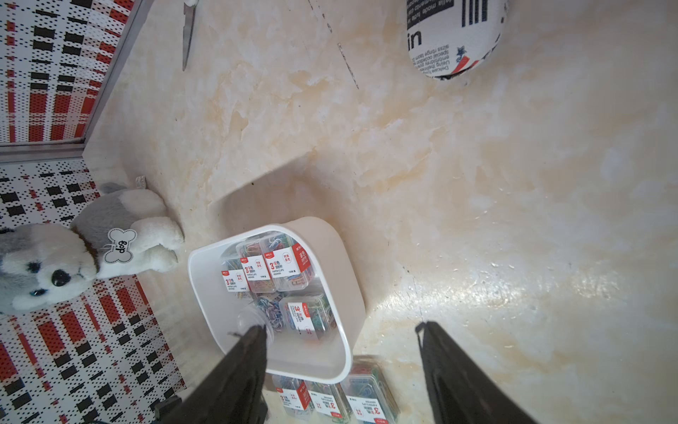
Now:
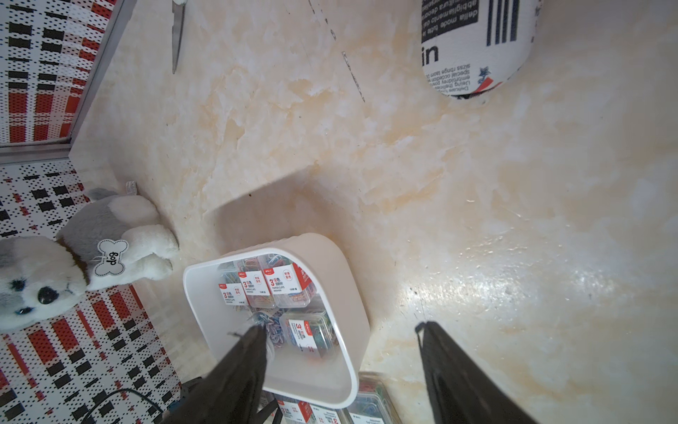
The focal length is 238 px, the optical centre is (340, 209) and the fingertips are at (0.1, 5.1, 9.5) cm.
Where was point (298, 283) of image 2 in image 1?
[297, 265]
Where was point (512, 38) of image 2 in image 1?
[483, 18]
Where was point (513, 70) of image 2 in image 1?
[488, 49]
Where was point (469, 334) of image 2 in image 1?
[459, 310]
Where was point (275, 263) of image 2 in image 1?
[275, 247]
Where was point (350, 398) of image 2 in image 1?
[343, 372]
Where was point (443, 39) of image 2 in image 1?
[425, 24]
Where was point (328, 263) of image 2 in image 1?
[326, 244]
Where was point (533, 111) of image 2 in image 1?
[510, 90]
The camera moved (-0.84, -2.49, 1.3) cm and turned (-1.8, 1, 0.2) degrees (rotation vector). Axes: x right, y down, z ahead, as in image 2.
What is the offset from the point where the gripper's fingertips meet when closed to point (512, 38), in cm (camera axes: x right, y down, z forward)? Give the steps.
Match in image 1: (483, 18)
Lens distortion: small
Without the rotation = (483, 18) rotated by (1.8, -1, -0.2) degrees = (480, 7)
Disparity in x = 480 - 512 = -32 px
Pixels from centre = 480 - 340 = 140 px
Depth = (focal length × move right - pixels from centre × move ahead) / disparity = (238 × (-0.84) - 140 × 1.3) / (-32) = (-199.92 - 182) / (-32) = -381.92 / (-32) = 11.9 cm
Right of the camera ≈ 8.6 cm
Down from the camera ≈ -8.0 cm
From the fingertips = (right, down, depth) - fingertips = (8.6, -8.0, 11.9) - (0.1, 5.1, 9.5) = (8.5, -13.1, 2.4) cm
Between the fingers? no
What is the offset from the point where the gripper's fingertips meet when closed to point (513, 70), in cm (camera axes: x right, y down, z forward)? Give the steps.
Match in image 1: (488, 49)
Lens distortion: small, but non-square pixels can throw off triangulation
Depth by eye ≈ 13.0 cm
Right of the camera ≈ 9.5 cm
Down from the camera ≈ -7.1 cm
From the fingertips = (right, down, depth) - fingertips = (9.5, -7.1, 13.0) - (0.1, 5.1, 9.5) = (9.4, -12.2, 3.5) cm
Between the fingers? no
